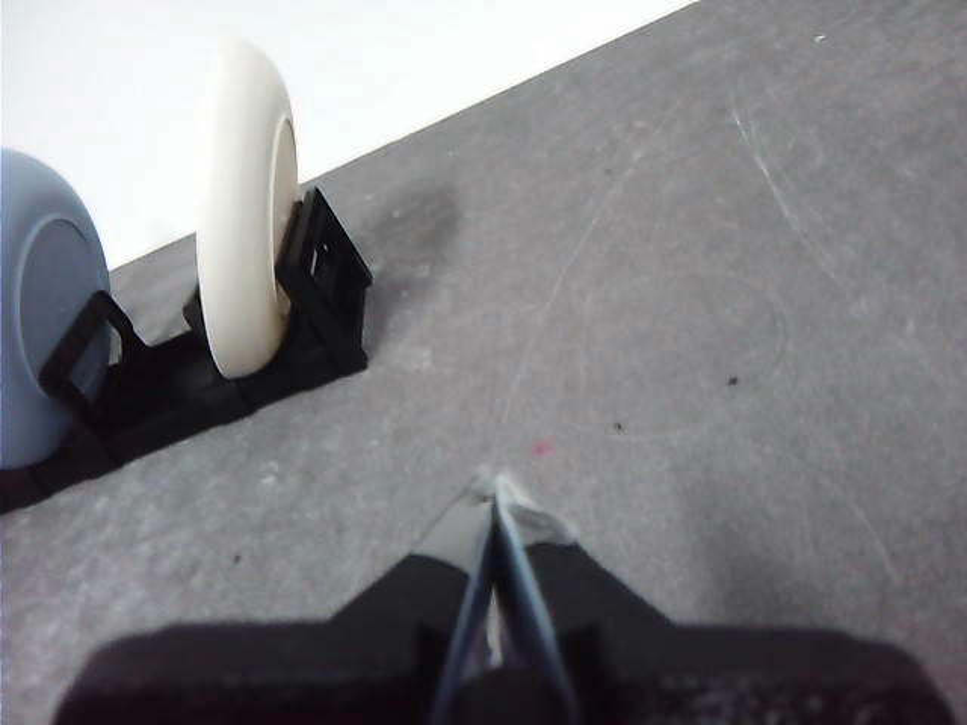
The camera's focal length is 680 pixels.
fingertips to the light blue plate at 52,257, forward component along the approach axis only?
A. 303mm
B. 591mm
A

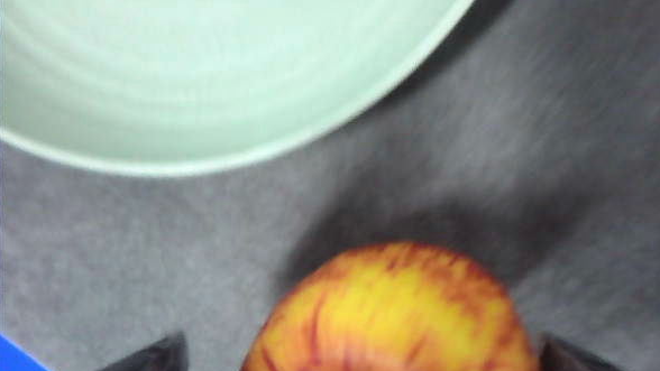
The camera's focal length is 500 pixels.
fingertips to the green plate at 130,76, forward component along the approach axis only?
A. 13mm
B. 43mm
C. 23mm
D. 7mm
B

